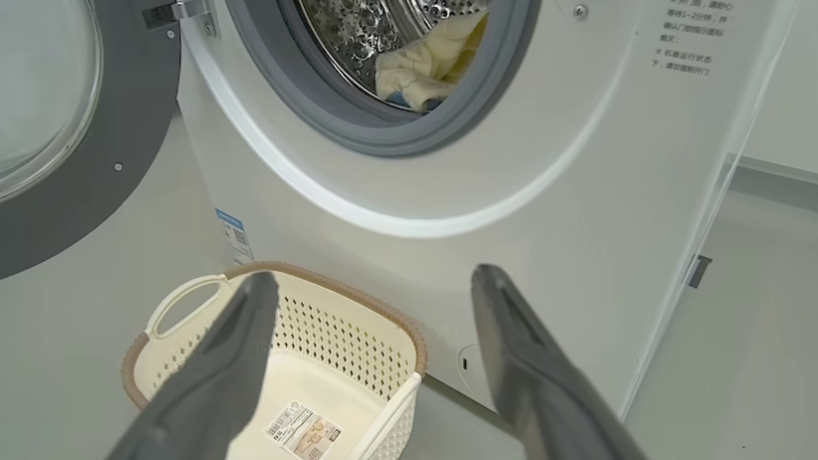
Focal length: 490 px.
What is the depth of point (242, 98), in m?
0.555
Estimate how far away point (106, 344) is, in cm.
71.3
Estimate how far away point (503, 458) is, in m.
0.524
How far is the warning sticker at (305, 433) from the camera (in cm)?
58.0
